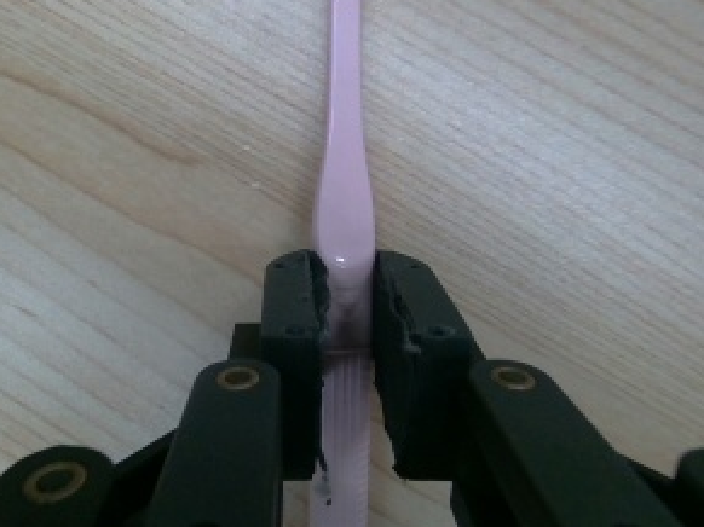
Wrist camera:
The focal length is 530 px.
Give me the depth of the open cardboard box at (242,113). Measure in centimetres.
I can't spot any open cardboard box.
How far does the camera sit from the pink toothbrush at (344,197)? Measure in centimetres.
About 9.3 cm.
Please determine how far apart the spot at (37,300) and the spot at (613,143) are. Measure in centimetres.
Approximately 12.5 cm.
